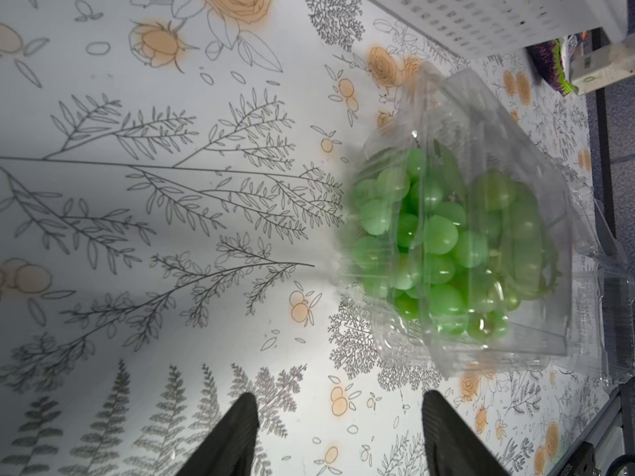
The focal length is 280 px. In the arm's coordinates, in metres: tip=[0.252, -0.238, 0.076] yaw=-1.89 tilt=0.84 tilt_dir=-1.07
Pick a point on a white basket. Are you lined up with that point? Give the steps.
White basket: at (478, 24)
Where the gripper would land if lowered straight down: (265, 361)
Error right in the image ≈ 0.136 m
Error up in the image ≈ 0.210 m
Image right, in the arm's axes = (cos(yaw), sin(yaw)) = (cos(-1.89), sin(-1.89)) = (-0.314, -0.949)
Image up, in the arm's axes = (-sin(yaw), cos(yaw)) = (0.949, -0.314)
Move = error right × image right + error up × image up = 0.136 × (-0.314, -0.949) + 0.210 × (0.949, -0.314) = (0.157, -0.195) m
Goal = tip + move = (0.252, -0.238) + (0.157, -0.195) = (0.409, -0.433) m
Length of the move = √(0.157² + (-0.195)²) = 0.250 m
Lined up (within 0.02 m)? 0.250 ≥ 0.02, so no
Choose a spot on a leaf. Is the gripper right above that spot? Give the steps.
Leaf: at (20, 64)
Where the gripper would land if lowered straight down: (265, 361)
Error right in the image ≈ -0.093 m
Error up in the image ≈ 0.108 m
Image right, in the arm's axes = (cos(yaw), sin(yaw)) = (cos(-1.89), sin(-1.89)) = (-0.314, -0.949)
Image up, in the arm's axes = (-sin(yaw), cos(yaw)) = (0.949, -0.314)
Move = error right × image right + error up × image up = -0.093 × (-0.314, -0.949) + 0.108 × (0.949, -0.314) = (0.132, 0.054) m
Goal = tip + move = (0.252, -0.238) + (0.132, 0.054) = (0.384, -0.184) m
Length of the move = √(0.132² + 0.054²) = 0.143 m
Lined up (within 0.02 m)? 0.143 ≥ 0.02, so no
